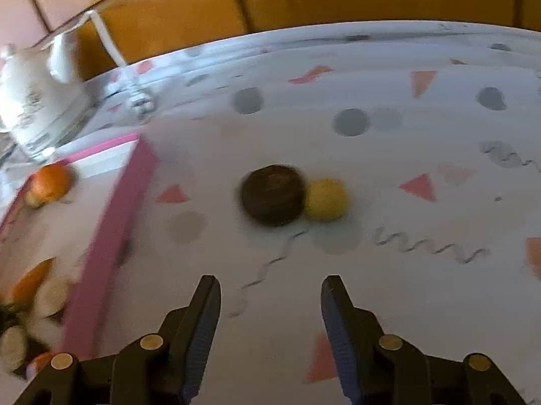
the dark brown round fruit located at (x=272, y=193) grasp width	4 cm
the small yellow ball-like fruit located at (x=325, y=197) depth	18 cm
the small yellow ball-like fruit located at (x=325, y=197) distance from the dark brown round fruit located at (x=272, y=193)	3 cm
